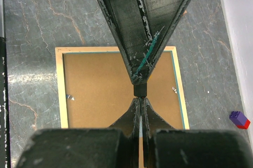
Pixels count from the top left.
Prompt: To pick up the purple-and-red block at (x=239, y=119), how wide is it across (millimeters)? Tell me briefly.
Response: The physical width of the purple-and-red block at (x=239, y=119) comes out to 44 millimeters.

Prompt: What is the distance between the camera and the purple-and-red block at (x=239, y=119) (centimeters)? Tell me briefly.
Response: The purple-and-red block at (x=239, y=119) has a depth from the camera of 51.1 centimeters.

